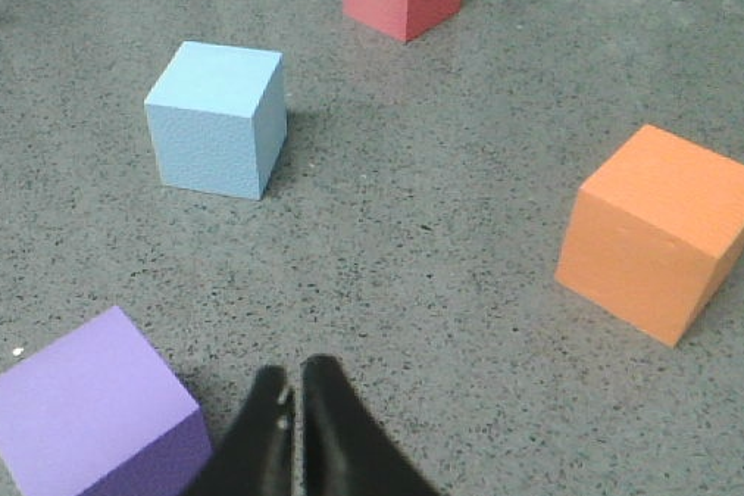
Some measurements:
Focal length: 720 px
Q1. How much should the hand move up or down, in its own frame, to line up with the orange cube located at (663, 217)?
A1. 3.3cm down

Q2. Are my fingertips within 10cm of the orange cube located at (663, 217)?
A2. no

